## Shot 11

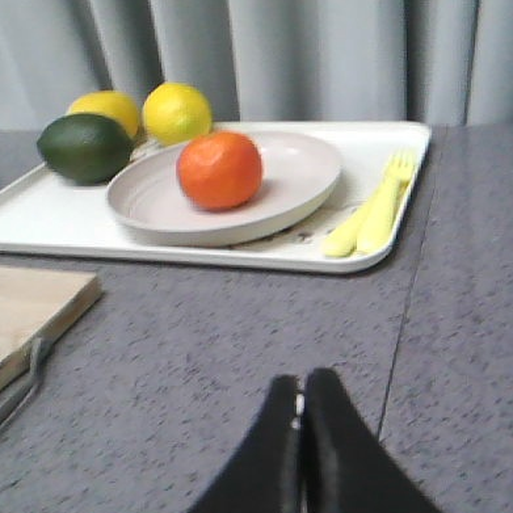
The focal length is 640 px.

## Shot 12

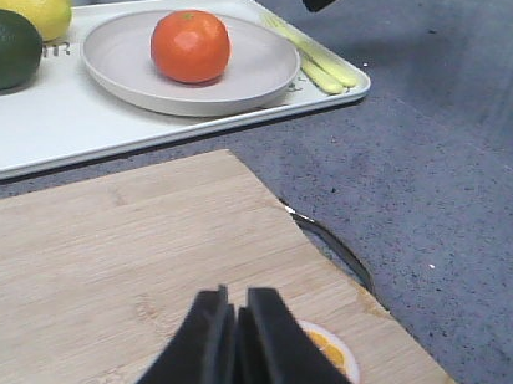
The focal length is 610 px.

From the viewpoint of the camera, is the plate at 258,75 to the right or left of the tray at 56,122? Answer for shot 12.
Right
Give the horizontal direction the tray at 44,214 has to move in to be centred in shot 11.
Right
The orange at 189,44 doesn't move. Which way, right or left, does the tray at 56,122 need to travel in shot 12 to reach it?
Right
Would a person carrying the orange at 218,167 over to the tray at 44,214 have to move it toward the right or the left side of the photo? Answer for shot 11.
Left
